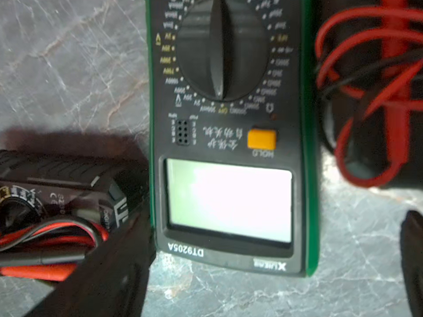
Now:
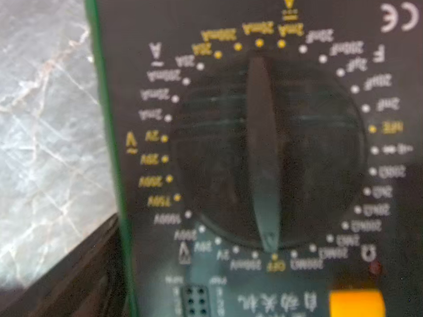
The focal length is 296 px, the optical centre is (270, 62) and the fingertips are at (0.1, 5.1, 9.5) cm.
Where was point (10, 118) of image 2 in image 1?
[87, 28]
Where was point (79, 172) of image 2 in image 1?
[118, 63]
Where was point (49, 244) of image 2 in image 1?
[97, 105]
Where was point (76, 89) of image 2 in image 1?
[122, 14]
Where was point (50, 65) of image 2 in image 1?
out of view
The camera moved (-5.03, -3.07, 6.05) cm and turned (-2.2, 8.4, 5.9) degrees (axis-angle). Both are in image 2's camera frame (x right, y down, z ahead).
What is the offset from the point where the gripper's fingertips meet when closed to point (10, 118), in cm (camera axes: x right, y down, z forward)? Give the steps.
Match in image 1: (87, 28)
Lens distortion: small
With the camera's turn undone = (87, 28) rotated by (2.2, -8.4, -5.9) degrees = (16, 36)
Disparity in y = 36 - 118 = -82 px
Pixels from centre = 36 - 62 = -26 px
Depth = (focal length × move down - pixels from centre × move ahead) / disparity = (296 × (-3.07) - (-26) × 6.05) / (-82) = (-908.72 - (-157.3)) / (-82) = -751.42 / (-82) = 9.2 cm
Right of the camera = (x - centre x) × depth / focal length = (10 - 270) × 9.2 / 296 = -8.1 cm
Down from the camera = (y - centre y) × depth / focal length = (118 - 62) × 9.2 / 296 = 1.7 cm
Offset = (right, down, depth) - fingertips = (-8.1, 1.7, 9.2) - (0.1, 5.1, 9.5) = (-8.2, -3.4, -0.3) cm
Between the fingers? no
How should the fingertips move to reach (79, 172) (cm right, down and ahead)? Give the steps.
Match in image 1: (118, 63)
Lens distortion: small
With the camera's turn undone = (118, 63) rotated by (2.2, -8.4, -5.9) degrees = (59, 71)
Disparity in y = 71 - 172 = -101 px
Pixels from centre = 71 - 62 = 9 px
Depth = (focal length × move down - pixels from centre × move ahead) / disparity = (296 × (-3.07) - 9 × 6.05) / (-101) = (-908.72 - 54.45) / (-101) = -963.17 / (-101) = 9.5 cm
Right of the camera ≈ -6.2 cm
Down from the camera ≈ 3.3 cm
Offset = (right, down, depth) - fingertips = (-6.2, 3.3, 9.5) - (0.1, 5.1, 9.5) = (-6.3, -1.8, 0.0) cm
Between the fingers? no
